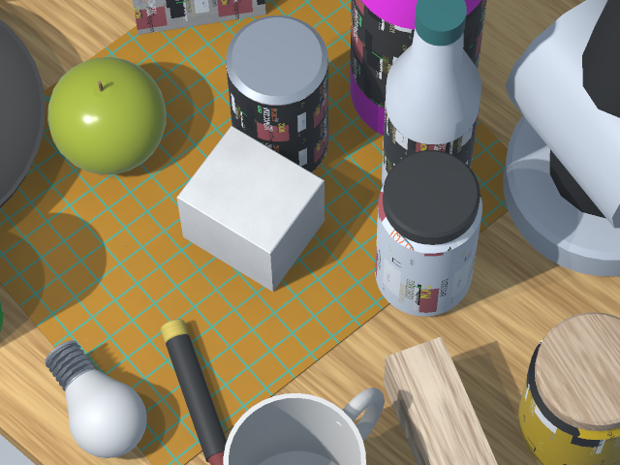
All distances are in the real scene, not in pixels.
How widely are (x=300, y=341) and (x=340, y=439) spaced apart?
0.109 metres

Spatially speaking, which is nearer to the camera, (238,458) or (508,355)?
(238,458)

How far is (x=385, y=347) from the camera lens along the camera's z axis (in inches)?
53.47

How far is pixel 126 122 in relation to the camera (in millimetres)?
1353

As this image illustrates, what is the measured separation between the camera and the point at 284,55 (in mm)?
1309

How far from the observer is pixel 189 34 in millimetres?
1457

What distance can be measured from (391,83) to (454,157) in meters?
0.060

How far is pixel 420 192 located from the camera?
1.260m

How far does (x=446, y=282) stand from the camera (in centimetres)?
131.2

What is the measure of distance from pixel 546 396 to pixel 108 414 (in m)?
0.276

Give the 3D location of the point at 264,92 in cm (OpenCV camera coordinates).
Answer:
(-2.9, -8.9, 129.8)

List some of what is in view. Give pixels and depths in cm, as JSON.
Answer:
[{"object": "bulb", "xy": [97, 404], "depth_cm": 128.9}, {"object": "box", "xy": [252, 207], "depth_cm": 132.9}]

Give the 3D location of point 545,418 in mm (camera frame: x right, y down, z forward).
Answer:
(145, 114, 1250)

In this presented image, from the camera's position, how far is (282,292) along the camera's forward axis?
54.08 inches

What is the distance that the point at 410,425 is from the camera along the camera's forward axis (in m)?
1.297

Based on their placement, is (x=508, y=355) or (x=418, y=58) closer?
(x=418, y=58)

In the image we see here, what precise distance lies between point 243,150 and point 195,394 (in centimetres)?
16.4

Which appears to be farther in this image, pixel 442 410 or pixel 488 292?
pixel 488 292
